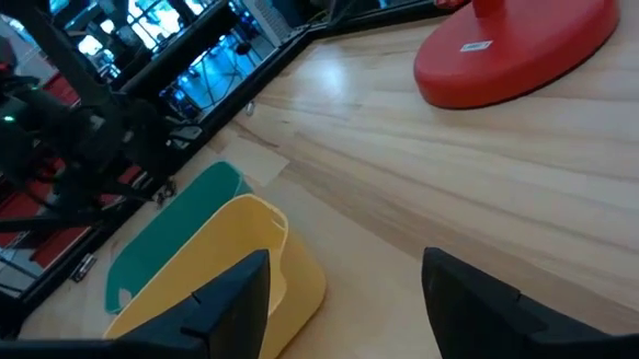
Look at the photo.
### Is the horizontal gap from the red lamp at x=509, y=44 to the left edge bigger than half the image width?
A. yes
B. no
A

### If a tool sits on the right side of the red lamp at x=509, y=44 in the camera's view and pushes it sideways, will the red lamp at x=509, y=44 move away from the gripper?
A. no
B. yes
A

